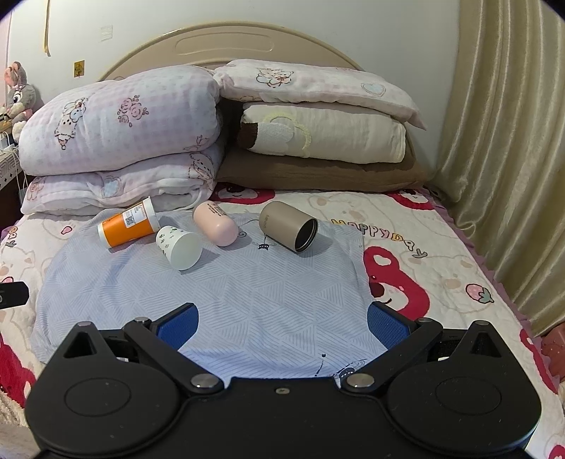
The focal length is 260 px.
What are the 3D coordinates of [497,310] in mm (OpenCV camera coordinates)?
(476, 144, 421)

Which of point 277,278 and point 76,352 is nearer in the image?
point 76,352

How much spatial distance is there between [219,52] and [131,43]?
17.65 inches

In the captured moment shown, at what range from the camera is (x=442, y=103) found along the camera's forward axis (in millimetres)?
1007

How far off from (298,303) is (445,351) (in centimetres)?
34.8

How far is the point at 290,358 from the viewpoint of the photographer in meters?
0.339

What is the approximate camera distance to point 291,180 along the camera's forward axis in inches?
28.66

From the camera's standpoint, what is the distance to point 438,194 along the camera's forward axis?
1.159 meters

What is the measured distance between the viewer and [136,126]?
0.486m

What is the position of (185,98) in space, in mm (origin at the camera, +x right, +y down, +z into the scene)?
(-213, -327, 490)

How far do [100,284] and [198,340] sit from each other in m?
0.232

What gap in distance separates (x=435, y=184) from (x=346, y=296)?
107.0 centimetres

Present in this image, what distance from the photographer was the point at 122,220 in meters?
0.470

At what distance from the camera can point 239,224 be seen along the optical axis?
1.920ft

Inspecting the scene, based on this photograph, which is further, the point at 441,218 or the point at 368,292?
the point at 441,218

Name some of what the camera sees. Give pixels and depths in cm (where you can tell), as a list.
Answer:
- taupe cup (288, 226): 49.0 cm
- curtain (505, 159)
- pink cup (216, 228): 49.2 cm
- orange cup (129, 226): 47.5 cm

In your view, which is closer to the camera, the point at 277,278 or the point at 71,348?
the point at 71,348

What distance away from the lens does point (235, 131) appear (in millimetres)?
749
